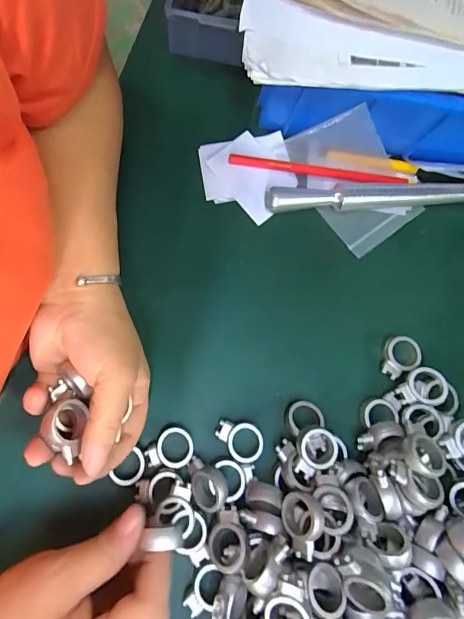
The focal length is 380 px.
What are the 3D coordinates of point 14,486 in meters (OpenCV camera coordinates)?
(-0.155, 0.121, 0.278)

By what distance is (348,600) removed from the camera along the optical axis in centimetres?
27.3

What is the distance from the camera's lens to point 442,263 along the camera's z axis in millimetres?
352

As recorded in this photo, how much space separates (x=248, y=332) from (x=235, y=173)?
0.138 m

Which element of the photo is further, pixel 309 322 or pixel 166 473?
pixel 309 322

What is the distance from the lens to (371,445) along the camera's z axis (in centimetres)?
30.8

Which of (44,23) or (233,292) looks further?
(233,292)

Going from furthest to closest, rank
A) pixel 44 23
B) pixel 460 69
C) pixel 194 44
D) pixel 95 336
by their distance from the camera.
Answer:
1. pixel 194 44
2. pixel 460 69
3. pixel 95 336
4. pixel 44 23

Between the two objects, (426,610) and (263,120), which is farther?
(263,120)

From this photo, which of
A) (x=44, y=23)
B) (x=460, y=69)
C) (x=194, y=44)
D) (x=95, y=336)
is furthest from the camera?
(x=194, y=44)

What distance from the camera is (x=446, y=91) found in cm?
26.8

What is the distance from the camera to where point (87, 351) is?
223 mm

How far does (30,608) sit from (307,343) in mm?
237

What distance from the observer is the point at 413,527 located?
29.6cm

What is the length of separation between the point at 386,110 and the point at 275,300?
17.2 cm

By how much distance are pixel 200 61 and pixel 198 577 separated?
1.404 ft

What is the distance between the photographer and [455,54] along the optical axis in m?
0.267

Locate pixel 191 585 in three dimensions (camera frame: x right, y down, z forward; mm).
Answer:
(-30, 178, 289)

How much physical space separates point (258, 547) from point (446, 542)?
0.117 m

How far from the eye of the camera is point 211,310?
32.5cm

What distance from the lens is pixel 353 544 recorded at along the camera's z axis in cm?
28.1

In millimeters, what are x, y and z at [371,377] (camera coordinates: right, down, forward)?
(105, 48, 329)

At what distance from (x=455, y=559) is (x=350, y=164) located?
0.288m
